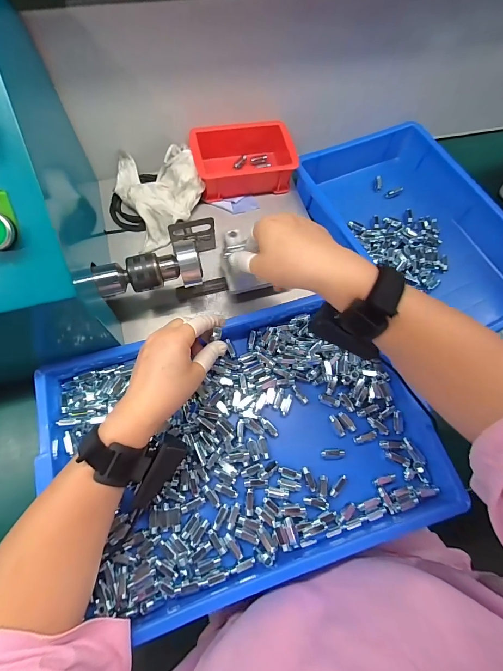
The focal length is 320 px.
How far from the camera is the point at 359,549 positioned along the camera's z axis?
0.35 metres

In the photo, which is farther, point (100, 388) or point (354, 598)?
point (100, 388)

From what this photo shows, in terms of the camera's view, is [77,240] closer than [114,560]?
No

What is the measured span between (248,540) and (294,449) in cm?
11.0

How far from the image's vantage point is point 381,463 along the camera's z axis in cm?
39.7

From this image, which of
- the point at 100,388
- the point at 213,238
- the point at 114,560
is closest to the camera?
the point at 114,560

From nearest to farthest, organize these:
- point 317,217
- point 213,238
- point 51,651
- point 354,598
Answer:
point 51,651 → point 354,598 → point 213,238 → point 317,217

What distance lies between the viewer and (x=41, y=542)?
261 mm

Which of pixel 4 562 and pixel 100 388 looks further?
pixel 100 388

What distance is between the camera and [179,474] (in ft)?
1.23

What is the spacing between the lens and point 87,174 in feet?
1.61

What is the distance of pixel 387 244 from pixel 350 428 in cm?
28.6

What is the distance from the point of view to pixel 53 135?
1.384 feet

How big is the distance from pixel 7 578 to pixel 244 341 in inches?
12.58

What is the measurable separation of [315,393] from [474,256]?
369 millimetres

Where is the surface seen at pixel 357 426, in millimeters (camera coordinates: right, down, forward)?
(133, 114, 407)

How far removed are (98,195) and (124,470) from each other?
0.41 meters

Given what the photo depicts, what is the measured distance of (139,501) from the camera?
1.069ft

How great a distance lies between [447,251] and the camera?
0.57 m

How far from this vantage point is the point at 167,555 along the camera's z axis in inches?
13.43

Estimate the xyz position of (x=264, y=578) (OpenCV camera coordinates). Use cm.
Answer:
(1.3, 25.3, 33.8)

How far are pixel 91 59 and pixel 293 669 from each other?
0.65 metres

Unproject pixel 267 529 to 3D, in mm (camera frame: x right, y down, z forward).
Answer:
(18, 212, 355)
